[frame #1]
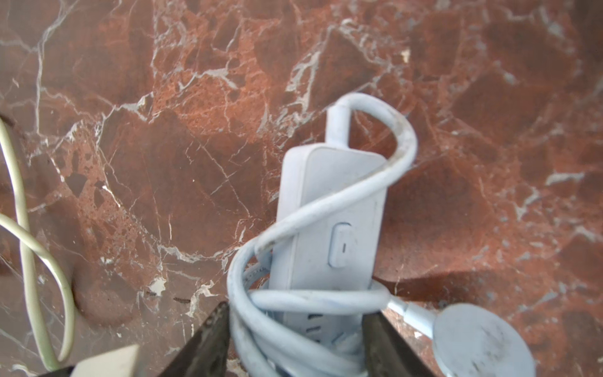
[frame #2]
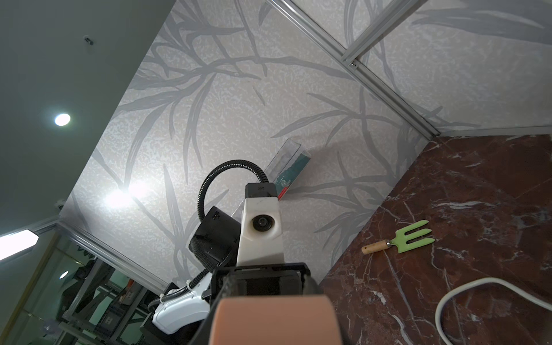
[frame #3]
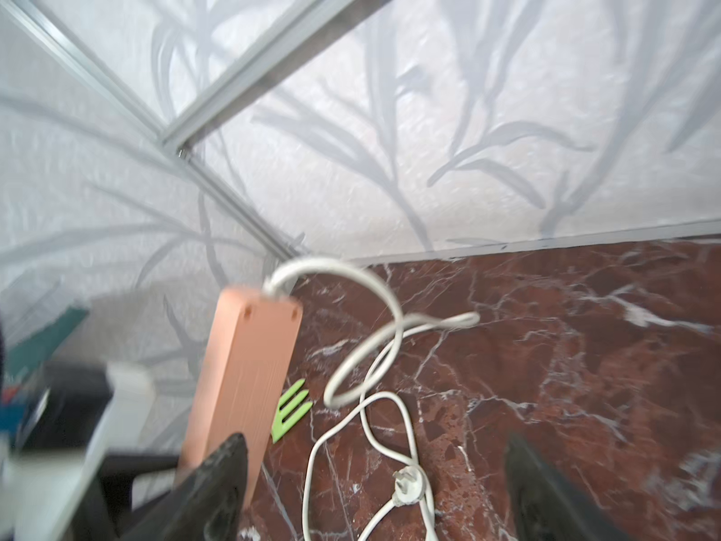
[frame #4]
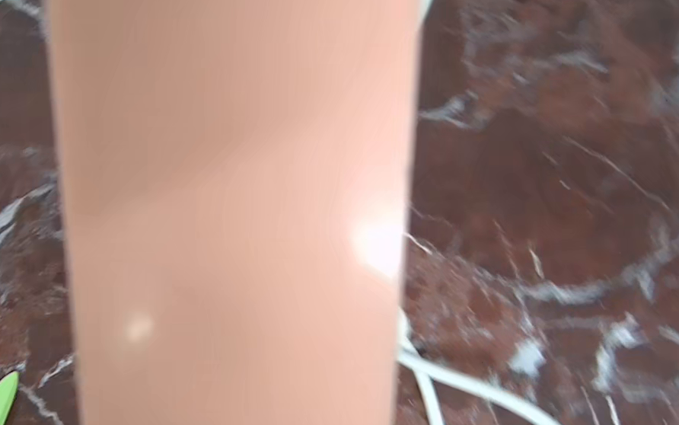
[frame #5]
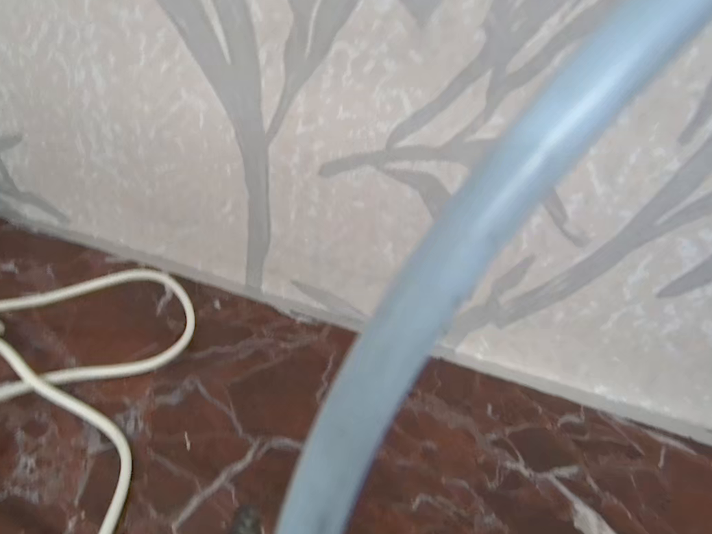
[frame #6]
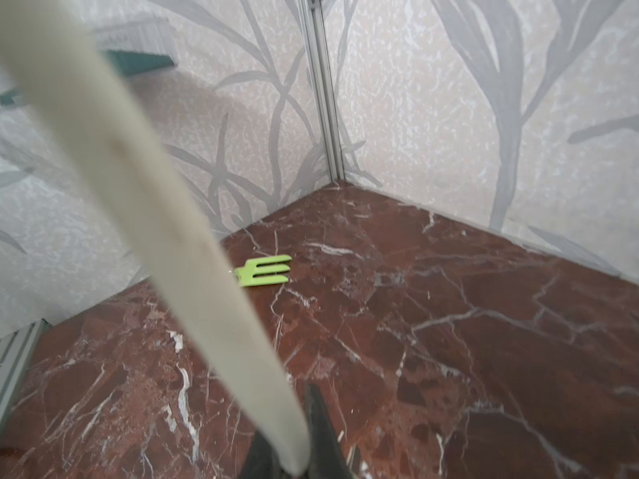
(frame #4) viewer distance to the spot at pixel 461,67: 36.5 centimeters
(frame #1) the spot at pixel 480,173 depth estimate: 11.7 centimeters
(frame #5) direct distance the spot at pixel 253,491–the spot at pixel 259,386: 8.4 centimeters
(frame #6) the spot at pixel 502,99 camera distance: 38.6 centimeters
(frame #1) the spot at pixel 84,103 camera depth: 19.9 centimeters
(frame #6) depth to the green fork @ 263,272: 45.7 centimeters
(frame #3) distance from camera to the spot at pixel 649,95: 29.2 centimeters
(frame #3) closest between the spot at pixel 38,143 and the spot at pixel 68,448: The spot at pixel 68,448
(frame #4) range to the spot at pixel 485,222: 33.5 centimeters
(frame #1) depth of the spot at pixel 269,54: 14.5 centimeters
